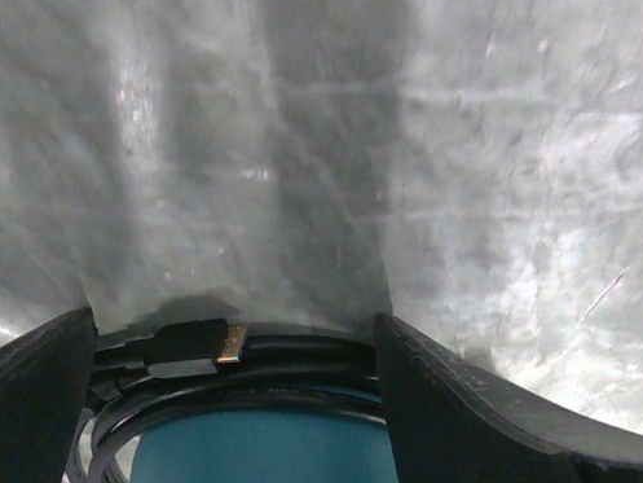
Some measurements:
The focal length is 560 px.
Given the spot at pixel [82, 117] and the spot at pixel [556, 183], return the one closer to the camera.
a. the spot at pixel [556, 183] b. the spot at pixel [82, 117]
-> b
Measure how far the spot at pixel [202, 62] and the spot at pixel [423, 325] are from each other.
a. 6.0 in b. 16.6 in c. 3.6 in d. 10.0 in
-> c
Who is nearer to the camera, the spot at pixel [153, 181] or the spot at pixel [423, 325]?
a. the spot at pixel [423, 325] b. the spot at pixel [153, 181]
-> b
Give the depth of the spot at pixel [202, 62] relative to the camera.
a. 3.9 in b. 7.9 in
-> a
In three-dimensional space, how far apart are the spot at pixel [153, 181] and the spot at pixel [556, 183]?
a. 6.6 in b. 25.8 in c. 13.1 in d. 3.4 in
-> d
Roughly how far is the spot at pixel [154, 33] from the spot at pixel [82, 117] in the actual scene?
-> 0.9 in.
